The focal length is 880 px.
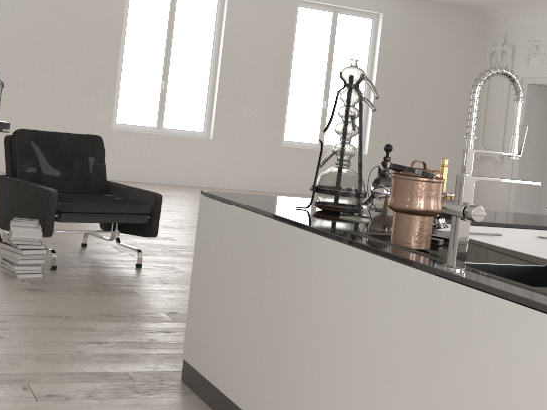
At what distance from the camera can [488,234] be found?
13.4ft

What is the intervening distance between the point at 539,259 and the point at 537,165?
1394cm

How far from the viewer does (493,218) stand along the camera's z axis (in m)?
4.35

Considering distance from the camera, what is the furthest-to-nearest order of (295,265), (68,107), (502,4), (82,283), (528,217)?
(502,4)
(68,107)
(82,283)
(528,217)
(295,265)

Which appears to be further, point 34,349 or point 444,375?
point 34,349

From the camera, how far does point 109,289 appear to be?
19.4ft

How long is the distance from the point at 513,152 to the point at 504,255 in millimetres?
572

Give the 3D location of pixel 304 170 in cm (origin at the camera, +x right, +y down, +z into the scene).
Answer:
(56, -63, 1590)

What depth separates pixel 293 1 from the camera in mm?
15354

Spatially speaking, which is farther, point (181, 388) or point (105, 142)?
point (105, 142)

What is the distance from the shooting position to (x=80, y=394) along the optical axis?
149 inches

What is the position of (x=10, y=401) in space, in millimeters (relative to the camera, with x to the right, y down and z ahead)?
(-1061, 789, 3605)

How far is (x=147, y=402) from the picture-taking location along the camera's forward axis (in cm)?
380

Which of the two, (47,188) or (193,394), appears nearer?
(193,394)

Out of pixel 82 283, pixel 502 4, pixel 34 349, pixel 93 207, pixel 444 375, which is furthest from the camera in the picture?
pixel 502 4

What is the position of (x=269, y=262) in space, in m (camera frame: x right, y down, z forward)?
(-0.02, 0.22, 3.40)

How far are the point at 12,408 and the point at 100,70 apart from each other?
11.1 meters

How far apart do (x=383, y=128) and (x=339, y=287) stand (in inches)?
543

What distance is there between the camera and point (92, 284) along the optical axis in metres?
6.02

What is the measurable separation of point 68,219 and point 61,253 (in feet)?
2.68

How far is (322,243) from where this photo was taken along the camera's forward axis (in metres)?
3.05

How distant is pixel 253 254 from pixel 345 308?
28.7 inches

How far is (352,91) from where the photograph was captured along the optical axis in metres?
3.69
